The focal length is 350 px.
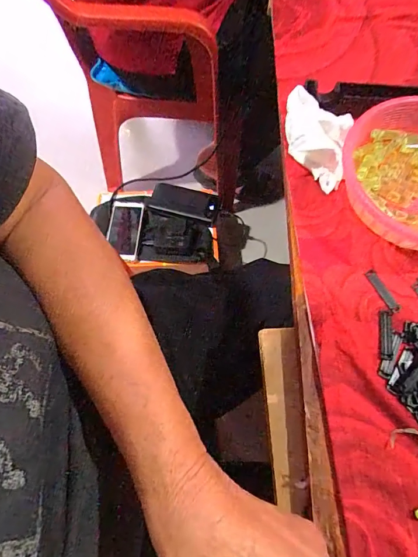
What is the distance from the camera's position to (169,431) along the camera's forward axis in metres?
0.19

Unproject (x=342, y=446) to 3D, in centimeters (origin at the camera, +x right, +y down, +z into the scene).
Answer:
(11.0, 13.8, 28.6)

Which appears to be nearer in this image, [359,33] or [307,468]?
[307,468]

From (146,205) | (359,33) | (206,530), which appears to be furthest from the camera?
(146,205)

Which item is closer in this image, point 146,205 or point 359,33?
point 359,33

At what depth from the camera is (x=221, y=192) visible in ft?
3.11

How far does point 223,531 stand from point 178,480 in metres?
0.03

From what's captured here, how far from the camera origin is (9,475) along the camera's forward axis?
17.1 cm

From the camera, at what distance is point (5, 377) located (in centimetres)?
17.9

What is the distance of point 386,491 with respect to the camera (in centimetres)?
27.5

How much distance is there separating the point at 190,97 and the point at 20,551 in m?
0.66

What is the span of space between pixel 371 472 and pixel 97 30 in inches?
26.39

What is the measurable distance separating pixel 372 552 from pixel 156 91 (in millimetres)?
700

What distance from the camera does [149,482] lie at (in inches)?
7.04

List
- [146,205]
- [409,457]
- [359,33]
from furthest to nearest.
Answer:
[146,205], [359,33], [409,457]

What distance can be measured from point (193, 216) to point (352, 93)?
419 millimetres

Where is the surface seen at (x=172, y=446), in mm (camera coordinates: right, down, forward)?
(-19, 89, 184)

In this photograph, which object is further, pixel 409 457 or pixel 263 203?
pixel 263 203

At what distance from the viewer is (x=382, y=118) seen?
1.204 feet

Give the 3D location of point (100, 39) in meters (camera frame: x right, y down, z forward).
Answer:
(-0.174, -0.383, 0.558)

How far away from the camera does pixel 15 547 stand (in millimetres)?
166

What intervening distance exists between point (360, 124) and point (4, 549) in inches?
17.04

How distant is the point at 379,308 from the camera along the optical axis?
33.0 centimetres
